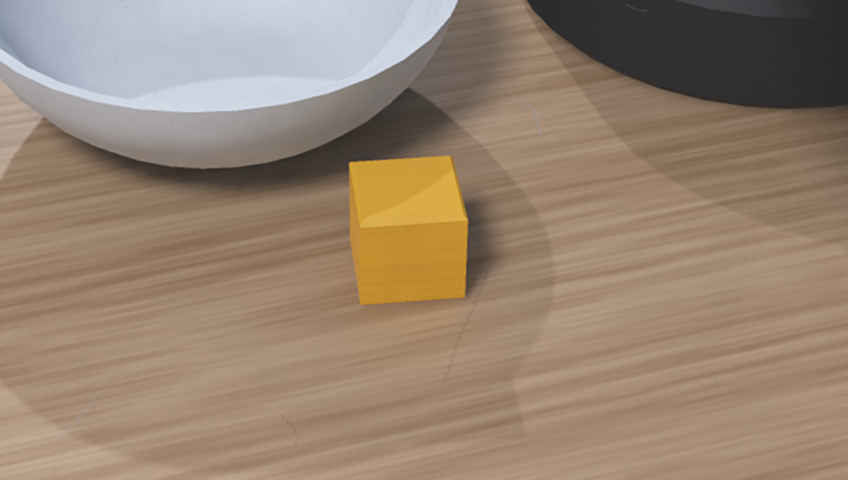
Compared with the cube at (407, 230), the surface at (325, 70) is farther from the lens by 0.082 metres.
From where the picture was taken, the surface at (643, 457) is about 0.412 metres away.
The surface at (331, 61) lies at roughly 0.520 metres from the camera.
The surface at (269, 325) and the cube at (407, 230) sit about 0.039 metres from each other.
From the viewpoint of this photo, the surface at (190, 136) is 0.447 metres away.
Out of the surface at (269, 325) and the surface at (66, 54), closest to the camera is the surface at (269, 325).
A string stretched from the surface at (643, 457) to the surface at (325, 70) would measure 0.158 metres.
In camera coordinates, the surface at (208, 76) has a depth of 0.514 metres.
